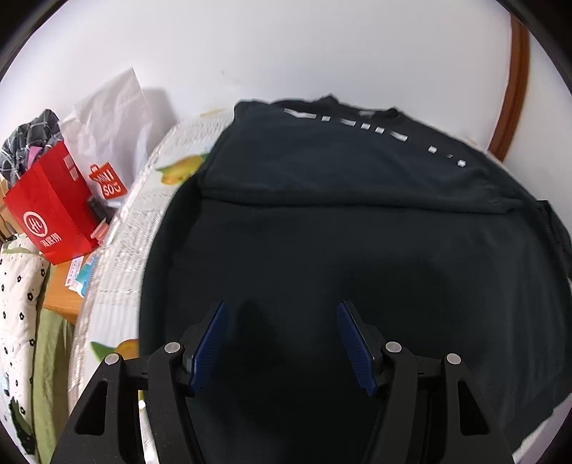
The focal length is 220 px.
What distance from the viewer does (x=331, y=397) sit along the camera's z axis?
103 millimetres

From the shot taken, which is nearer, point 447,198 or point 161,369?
point 161,369

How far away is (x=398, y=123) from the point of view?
0.356 metres

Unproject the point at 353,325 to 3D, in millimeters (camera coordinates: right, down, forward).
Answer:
(32, 36, 92)

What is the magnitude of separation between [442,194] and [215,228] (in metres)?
0.250

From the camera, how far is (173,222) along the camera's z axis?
0.167 meters

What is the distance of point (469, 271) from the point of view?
14.1 centimetres

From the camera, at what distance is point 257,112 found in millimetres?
298

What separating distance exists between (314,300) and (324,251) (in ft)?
0.130

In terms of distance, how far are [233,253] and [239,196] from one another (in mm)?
61

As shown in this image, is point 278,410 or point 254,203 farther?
point 254,203

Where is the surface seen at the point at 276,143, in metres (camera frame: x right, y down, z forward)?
(-0.008, -0.126, 0.248)

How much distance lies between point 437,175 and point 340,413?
29.4cm

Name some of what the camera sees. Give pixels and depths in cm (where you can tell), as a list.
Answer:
- red paper bag (50, 214)
- black sweatshirt (340, 232): 17.1 cm
- wooden nightstand (61, 293)
- white fruit-print bed cover (143, 221): 19.6 cm
- white shopping bag (111, 136): 28.5 cm
- flower-print quilt (18, 296)

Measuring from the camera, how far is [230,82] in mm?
358

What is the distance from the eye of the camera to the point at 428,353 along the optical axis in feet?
0.370

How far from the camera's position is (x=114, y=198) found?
379mm

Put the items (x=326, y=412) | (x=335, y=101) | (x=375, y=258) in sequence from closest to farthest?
(x=326, y=412), (x=375, y=258), (x=335, y=101)
